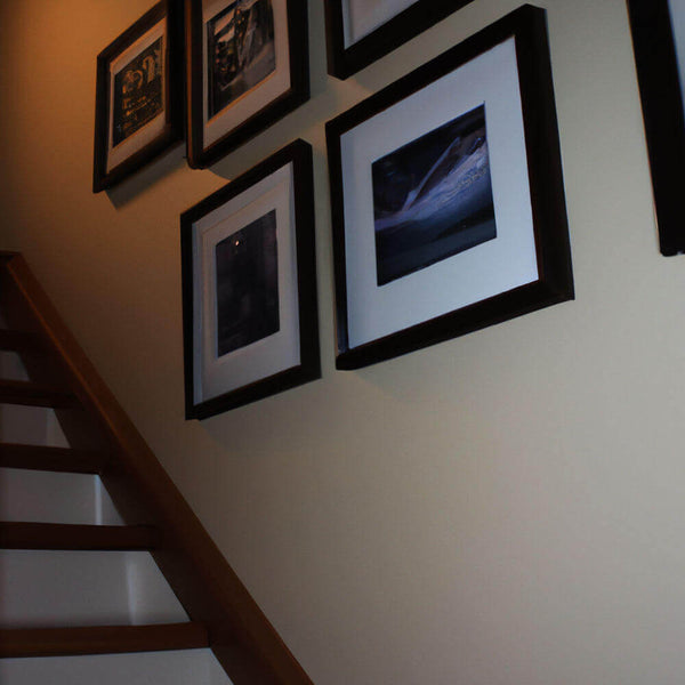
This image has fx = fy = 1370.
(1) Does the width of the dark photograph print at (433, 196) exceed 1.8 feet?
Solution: no
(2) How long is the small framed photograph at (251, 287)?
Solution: 1.9 feet
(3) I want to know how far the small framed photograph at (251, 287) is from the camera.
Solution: 9.9 feet
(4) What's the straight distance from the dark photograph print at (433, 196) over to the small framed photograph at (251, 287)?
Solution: 2.0 feet
